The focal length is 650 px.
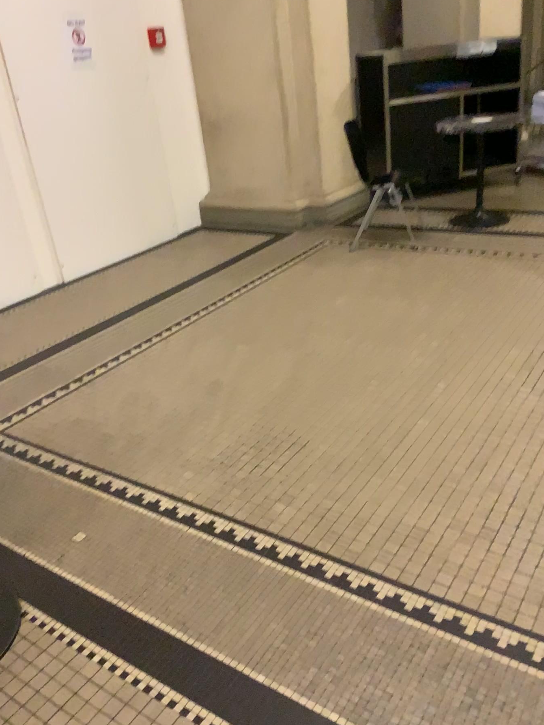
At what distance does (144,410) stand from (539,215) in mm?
3592

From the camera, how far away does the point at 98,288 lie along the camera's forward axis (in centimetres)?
447

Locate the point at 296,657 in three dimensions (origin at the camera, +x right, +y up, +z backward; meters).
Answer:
(0.06, -0.72, -1.59)

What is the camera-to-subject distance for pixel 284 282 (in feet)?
13.7

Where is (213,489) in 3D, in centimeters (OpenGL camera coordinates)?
(-20, -44, -225)

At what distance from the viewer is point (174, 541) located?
6.68 ft

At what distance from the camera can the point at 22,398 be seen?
307 cm

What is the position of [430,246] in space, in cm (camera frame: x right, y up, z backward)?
(111, 82, -452)

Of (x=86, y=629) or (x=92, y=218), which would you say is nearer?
(x=86, y=629)

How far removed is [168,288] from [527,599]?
3157 millimetres

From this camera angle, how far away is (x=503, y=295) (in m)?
3.57

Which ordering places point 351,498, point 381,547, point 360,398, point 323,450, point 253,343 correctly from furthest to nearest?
point 253,343 > point 360,398 > point 323,450 > point 351,498 > point 381,547

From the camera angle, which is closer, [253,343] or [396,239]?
[253,343]

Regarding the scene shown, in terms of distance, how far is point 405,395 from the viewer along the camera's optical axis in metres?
2.69

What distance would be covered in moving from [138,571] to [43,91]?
350 centimetres

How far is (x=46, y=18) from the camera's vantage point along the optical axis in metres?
4.17

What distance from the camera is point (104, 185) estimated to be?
4.78 m

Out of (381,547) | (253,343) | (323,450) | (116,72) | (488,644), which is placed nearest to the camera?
(488,644)

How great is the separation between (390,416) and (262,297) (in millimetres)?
1604

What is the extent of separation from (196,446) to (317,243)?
2777mm

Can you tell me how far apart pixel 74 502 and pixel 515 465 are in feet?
5.01

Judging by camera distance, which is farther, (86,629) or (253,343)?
(253,343)

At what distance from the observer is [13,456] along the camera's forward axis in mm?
2611
